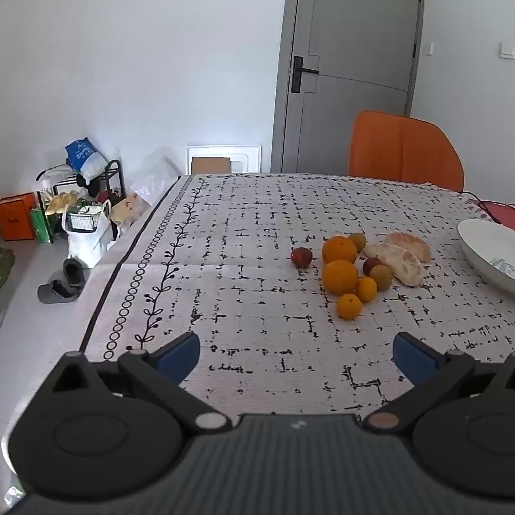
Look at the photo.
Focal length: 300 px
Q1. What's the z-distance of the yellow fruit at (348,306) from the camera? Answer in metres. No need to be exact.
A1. About 0.28 metres.

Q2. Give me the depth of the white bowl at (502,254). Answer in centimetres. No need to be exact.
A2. Looks like 42 centimetres.

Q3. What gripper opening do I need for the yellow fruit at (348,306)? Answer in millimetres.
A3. About 25 millimetres across.

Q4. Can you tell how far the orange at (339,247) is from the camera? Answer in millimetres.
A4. Approximately 334 millimetres.

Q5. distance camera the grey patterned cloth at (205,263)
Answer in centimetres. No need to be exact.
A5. I'd estimate 33 centimetres.

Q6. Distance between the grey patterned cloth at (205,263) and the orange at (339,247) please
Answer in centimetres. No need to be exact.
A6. 16 centimetres or so.

